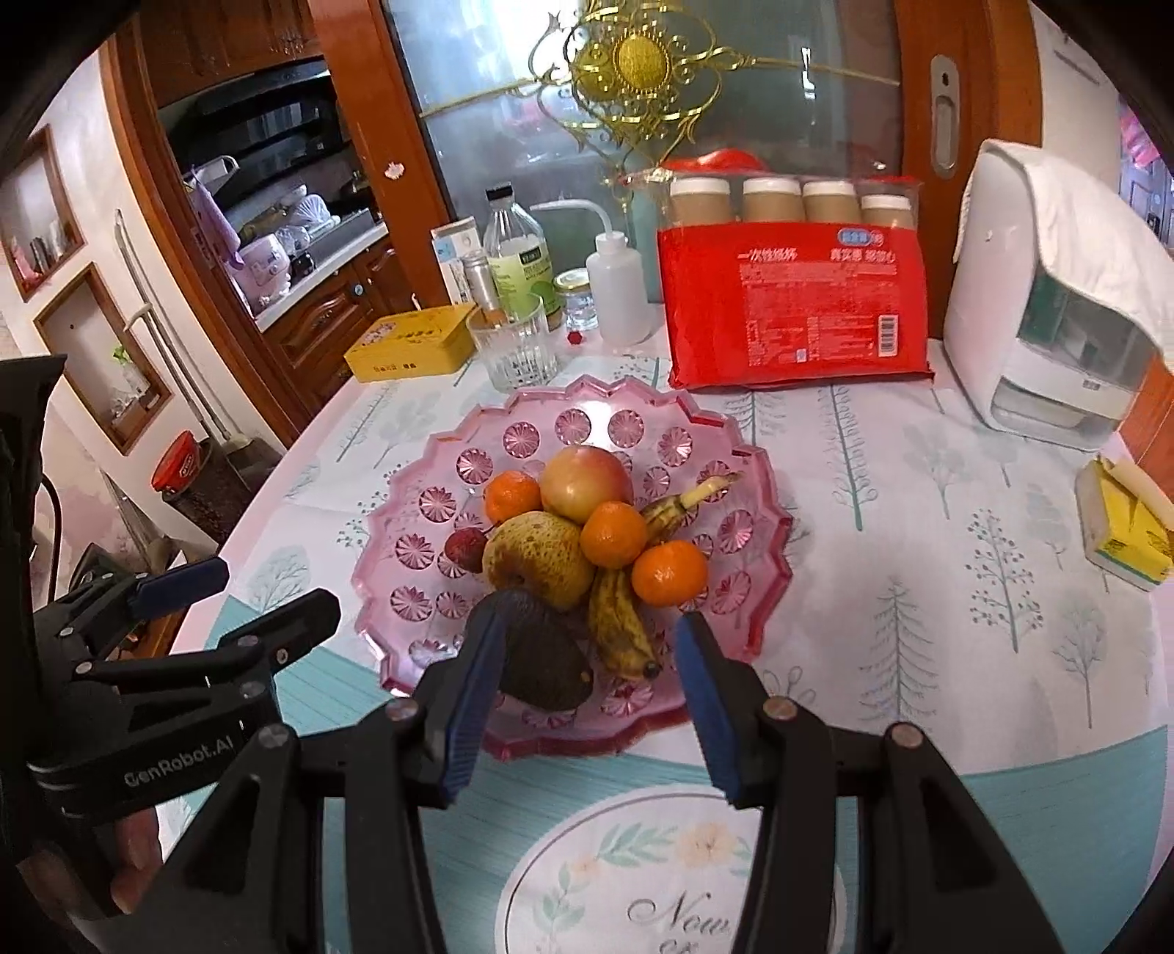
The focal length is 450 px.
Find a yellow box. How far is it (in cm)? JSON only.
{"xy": [409, 343], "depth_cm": 51.0}
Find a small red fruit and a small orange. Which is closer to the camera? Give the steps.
Small red fruit: at (467, 544), depth ≈ 29.8 cm
Small orange: at (670, 574), depth ≈ 24.8 cm
Compare the depths: 24.8 < 29.8
Closer to the camera: small orange
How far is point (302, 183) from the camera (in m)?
1.313
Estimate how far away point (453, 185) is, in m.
0.496
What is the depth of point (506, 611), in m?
0.225
